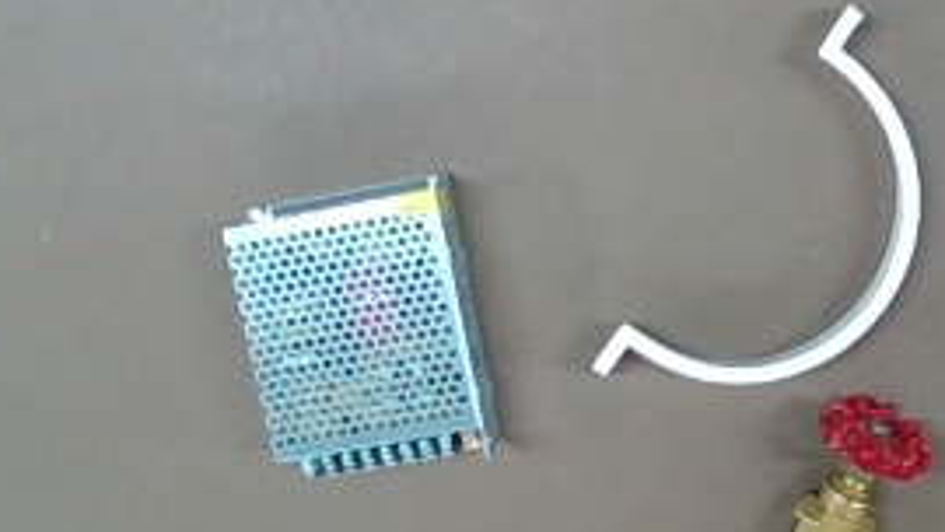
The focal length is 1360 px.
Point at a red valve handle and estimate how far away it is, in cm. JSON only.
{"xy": [859, 425], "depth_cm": 60.3}
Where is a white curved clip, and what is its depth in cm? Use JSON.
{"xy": [813, 355], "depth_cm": 61.4}
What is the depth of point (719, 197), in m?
0.625
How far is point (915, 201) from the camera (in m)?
0.604
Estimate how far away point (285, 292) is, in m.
0.608
